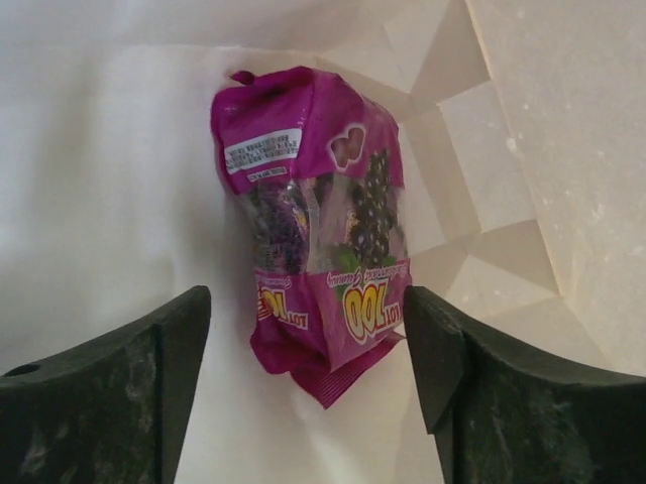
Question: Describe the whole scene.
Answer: A shiny purple candy packet with pictures of dark berries lies on a pale surface, with its large lettering upside down. Two dark gripper fingers reach in from the bottom corners, one on each side of the packet's lower end. A pale, faceted wall and a flat rim run along the right side.

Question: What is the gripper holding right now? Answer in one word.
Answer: Nothing

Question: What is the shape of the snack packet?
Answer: Roughly rectangular and puffy

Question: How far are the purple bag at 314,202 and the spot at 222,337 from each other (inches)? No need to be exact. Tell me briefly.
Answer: Around 3 inches.

